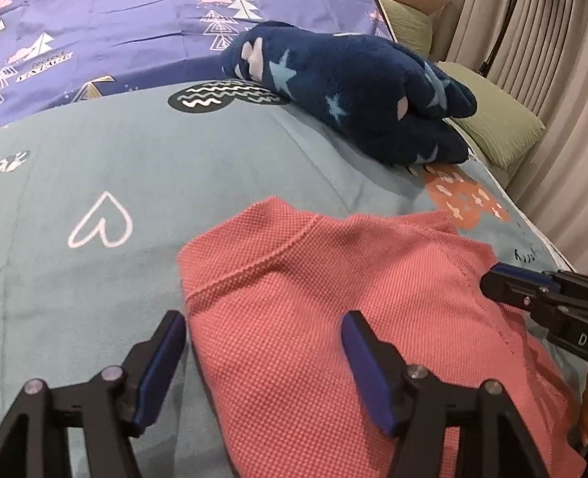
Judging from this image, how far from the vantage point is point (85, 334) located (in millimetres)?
100

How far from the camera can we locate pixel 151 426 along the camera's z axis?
0.085 m

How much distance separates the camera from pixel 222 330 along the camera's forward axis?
0.328 feet

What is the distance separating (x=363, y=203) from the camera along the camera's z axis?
8.13 inches

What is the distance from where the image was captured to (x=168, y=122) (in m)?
0.231

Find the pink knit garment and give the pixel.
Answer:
(320, 323)

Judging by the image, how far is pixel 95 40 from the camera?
1.412ft

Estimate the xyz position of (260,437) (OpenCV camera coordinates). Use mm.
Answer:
(-9, 65, 77)

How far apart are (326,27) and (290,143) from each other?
2.508ft

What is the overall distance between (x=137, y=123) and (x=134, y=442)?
0.834ft

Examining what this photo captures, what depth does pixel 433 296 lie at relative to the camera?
0.131 meters

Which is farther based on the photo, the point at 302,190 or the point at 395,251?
the point at 302,190

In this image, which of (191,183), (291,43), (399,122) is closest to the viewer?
(191,183)

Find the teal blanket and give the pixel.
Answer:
(88, 161)

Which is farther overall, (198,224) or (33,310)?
(198,224)

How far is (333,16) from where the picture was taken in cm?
73.4

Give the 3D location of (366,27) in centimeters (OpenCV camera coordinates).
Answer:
(27.9, -74.0, 78.1)

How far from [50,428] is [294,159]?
22.6cm

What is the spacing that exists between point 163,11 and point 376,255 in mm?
787
